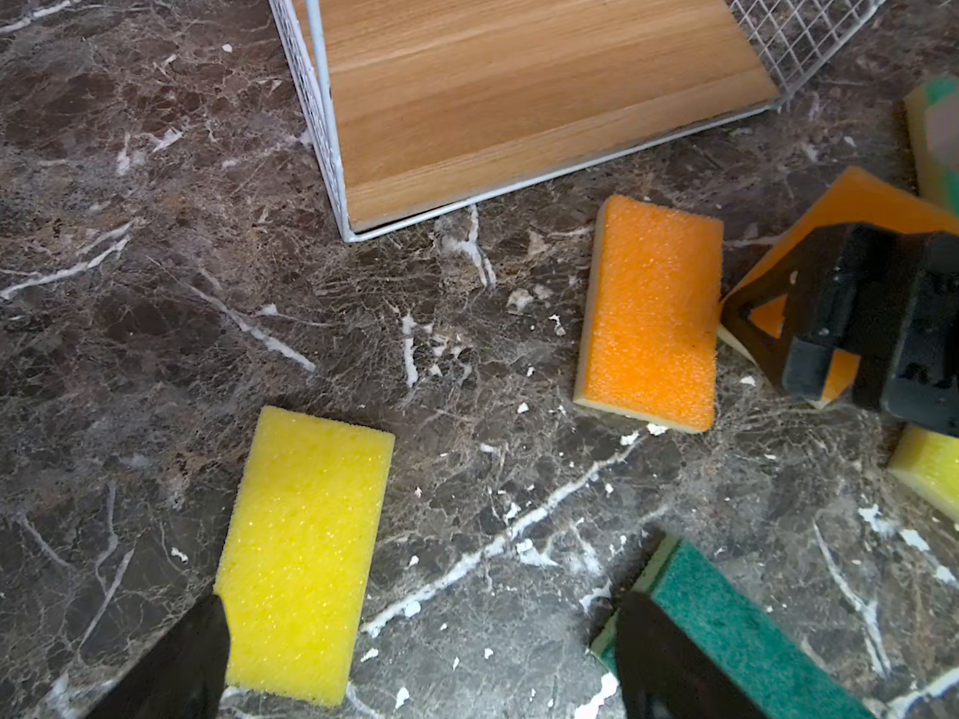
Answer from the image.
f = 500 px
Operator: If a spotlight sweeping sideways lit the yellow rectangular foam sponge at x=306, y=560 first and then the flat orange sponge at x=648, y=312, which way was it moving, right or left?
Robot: right
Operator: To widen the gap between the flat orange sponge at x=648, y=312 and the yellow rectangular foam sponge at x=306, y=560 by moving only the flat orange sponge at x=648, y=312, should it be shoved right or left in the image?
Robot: right
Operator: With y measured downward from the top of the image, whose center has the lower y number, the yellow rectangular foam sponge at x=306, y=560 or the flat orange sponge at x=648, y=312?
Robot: the flat orange sponge
